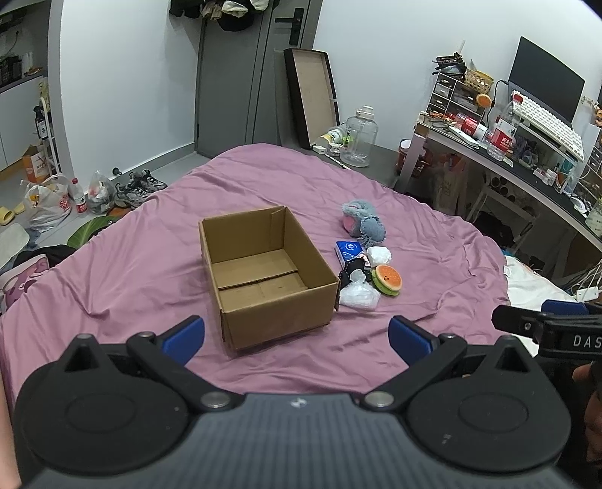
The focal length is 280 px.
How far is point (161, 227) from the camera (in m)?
0.55
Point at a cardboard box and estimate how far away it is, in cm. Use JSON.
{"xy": [274, 286], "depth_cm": 46.6}
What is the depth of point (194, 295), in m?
0.44
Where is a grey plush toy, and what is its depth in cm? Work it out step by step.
Pixel: (362, 223)
Edge pixels: (347, 231), (377, 215)
Size in pixels = sqrt((377 - 347)^2 + (231 - 215)^2) = 34 px
Real size: about 7.4 cm
Depth = focal length * real size / size in pixels = 280 * 7.4 / 34 = 60.9 cm
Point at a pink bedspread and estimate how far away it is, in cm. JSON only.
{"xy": [139, 277], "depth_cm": 44.4}
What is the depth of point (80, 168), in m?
1.08
